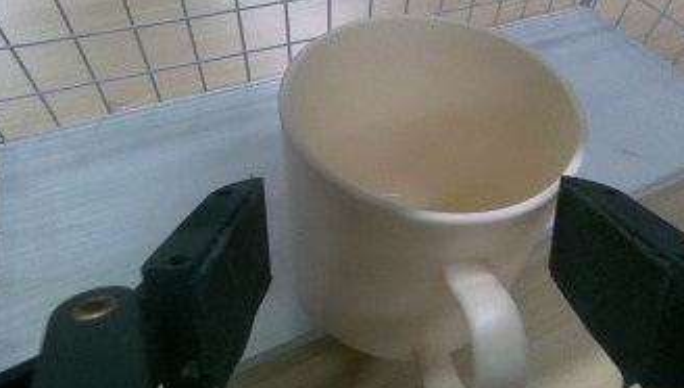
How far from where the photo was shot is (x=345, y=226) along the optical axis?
117 millimetres

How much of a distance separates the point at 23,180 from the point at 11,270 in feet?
0.160

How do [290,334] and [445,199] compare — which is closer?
[290,334]

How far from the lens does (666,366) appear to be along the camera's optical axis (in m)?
0.067

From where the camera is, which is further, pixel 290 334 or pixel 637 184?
pixel 637 184

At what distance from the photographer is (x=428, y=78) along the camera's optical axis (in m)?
0.175

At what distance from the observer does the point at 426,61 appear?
0.170 meters

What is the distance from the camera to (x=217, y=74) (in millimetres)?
285

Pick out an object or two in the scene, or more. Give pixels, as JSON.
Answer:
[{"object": "mug", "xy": [409, 215]}]

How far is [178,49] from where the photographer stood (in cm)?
30.4

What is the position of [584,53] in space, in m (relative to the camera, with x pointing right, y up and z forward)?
(0.169, 0.098, 0.300)

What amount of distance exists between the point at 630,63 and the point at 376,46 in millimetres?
228

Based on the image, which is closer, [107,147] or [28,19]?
[107,147]

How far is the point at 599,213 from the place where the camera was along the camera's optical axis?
81 millimetres

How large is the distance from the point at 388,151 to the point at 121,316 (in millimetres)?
146

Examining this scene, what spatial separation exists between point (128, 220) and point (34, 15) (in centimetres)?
22.2

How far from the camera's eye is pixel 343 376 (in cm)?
17.7

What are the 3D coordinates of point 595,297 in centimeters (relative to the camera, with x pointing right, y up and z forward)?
(4.7, -1.9, 8.2)
